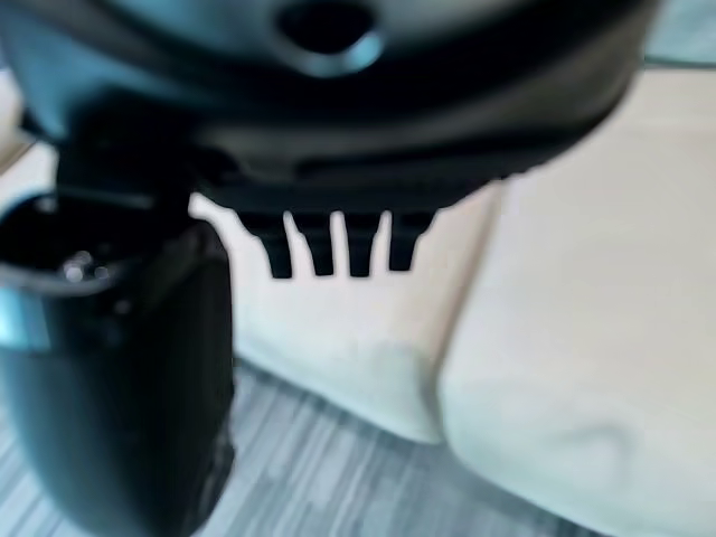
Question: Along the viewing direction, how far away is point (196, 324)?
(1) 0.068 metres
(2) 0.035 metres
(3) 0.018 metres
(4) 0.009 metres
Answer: 1

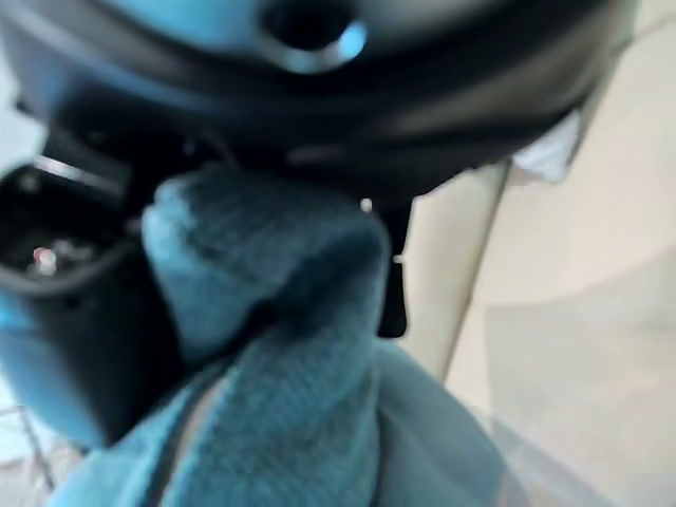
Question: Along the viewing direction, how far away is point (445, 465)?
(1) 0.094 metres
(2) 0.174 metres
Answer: 1

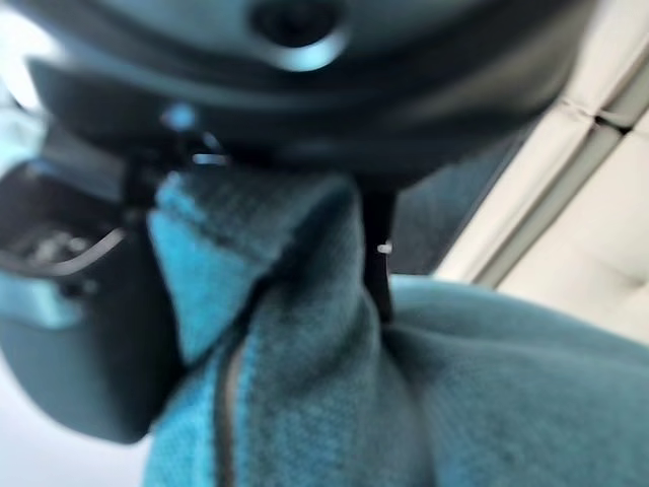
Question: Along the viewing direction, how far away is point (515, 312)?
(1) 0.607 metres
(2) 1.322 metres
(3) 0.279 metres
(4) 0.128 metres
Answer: 4

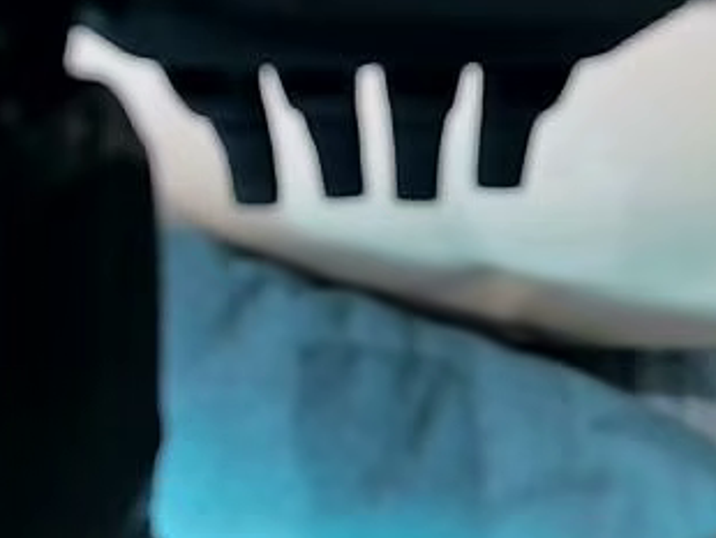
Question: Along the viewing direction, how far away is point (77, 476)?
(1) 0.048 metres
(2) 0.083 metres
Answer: 2

